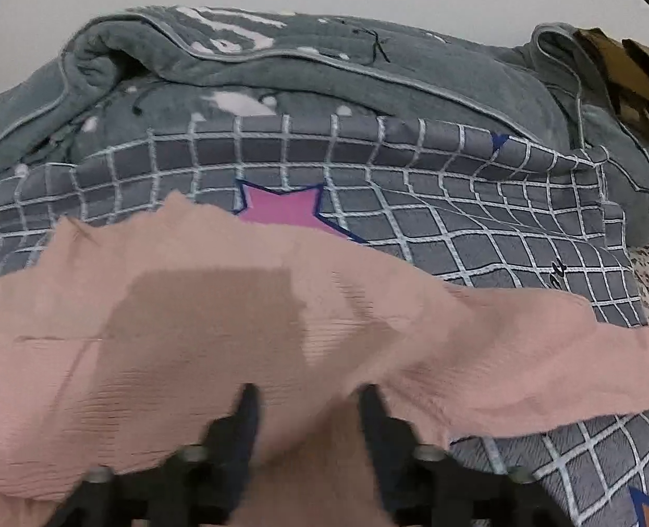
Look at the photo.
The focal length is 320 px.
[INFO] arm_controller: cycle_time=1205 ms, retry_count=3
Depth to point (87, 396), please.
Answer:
12.6 centimeters
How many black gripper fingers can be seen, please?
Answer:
Two
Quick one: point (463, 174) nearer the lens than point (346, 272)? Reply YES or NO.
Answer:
NO
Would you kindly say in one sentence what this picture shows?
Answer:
The picture shows a robot gripper over a pink garment lying on grid-patterned bedding, with a grey blanket bunched up behind it.
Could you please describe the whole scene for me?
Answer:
A pink ribbed garment is spread out over dark grey bedding with a white grid pattern and colourful stars. Behind it lies a bunched grey blanket with pale markings, with something brown at the upper right and a plain light wall at the back. Two black gripper fingers reach in from the bottom edge.
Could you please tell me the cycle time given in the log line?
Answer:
1205 ms
